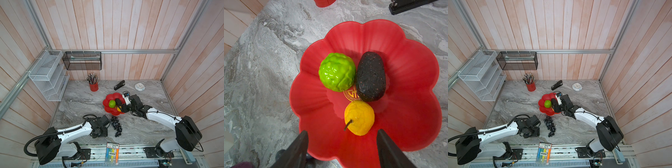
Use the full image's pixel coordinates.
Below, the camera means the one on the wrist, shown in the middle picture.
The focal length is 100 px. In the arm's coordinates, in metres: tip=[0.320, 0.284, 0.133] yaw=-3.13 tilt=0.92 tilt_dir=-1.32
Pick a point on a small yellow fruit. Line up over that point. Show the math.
Small yellow fruit: pixel (359, 116)
Spot straight below the gripper: (354, 131)
Error right in the image ≈ 0.010 m
Error up in the image ≈ 0.019 m
Image right, in the arm's axes = (cos(yaw), sin(yaw)) = (cos(-3.13), sin(-3.13)) = (-1.000, -0.012)
Image up, in the arm's axes = (-sin(yaw), cos(yaw)) = (0.012, -1.000)
Move = error right × image right + error up × image up = 0.010 × (-1.000, -0.012) + 0.019 × (0.012, -1.000) = (-0.010, -0.019) m
New position = tip + move = (0.320, 0.284) + (-0.010, -0.019) = (0.310, 0.265) m
Length of the move = √((-0.010)² + (-0.019)²) = 0.021 m
Already lined up (within 0.02 m)? 0.021 ≥ 0.02, so no
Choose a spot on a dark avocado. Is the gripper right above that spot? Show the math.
Dark avocado: pixel (370, 77)
Spot straight below the gripper: (354, 131)
Error right in the image ≈ 0.033 m
Error up in the image ≈ 0.075 m
Image right, in the arm's axes = (cos(yaw), sin(yaw)) = (cos(-3.13), sin(-3.13)) = (-1.000, -0.012)
Image up, in the arm's axes = (-sin(yaw), cos(yaw)) = (0.012, -1.000)
Move = error right × image right + error up × image up = 0.033 × (-1.000, -0.012) + 0.075 × (0.012, -1.000) = (-0.032, -0.075) m
New position = tip + move = (0.320, 0.284) + (-0.032, -0.075) = (0.288, 0.209) m
Length of the move = √((-0.032)² + (-0.075)²) = 0.082 m
Lined up (within 0.02 m)? 0.082 ≥ 0.02, so no
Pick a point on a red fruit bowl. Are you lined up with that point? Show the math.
Red fruit bowl: pixel (408, 65)
Spot straight below the gripper: (354, 131)
Error right in the image ≈ 0.099 m
Error up in the image ≈ 0.097 m
Image right, in the arm's axes = (cos(yaw), sin(yaw)) = (cos(-3.13), sin(-3.13)) = (-1.000, -0.012)
Image up, in the arm's axes = (-sin(yaw), cos(yaw)) = (0.012, -1.000)
Move = error right × image right + error up × image up = 0.099 × (-1.000, -0.012) + 0.097 × (0.012, -1.000) = (-0.098, -0.098) m
New position = tip + move = (0.320, 0.284) + (-0.098, -0.098) = (0.222, 0.186) m
Length of the move = √((-0.098)² + (-0.098)²) = 0.139 m
Lined up (within 0.02 m)? 0.139 ≥ 0.02, so no
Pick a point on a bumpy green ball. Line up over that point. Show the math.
Bumpy green ball: pixel (337, 72)
Spot straight below the gripper: (354, 131)
Error right in the image ≈ -0.021 m
Error up in the image ≈ 0.085 m
Image right, in the arm's axes = (cos(yaw), sin(yaw)) = (cos(-3.13), sin(-3.13)) = (-1.000, -0.012)
Image up, in the arm's axes = (-sin(yaw), cos(yaw)) = (0.012, -1.000)
Move = error right × image right + error up × image up = -0.021 × (-1.000, -0.012) + 0.085 × (0.012, -1.000) = (0.022, -0.085) m
New position = tip + move = (0.320, 0.284) + (0.022, -0.085) = (0.342, 0.199) m
Length of the move = √(0.022² + (-0.085)²) = 0.088 m
Already lined up (within 0.02 m)? 0.088 ≥ 0.02, so no
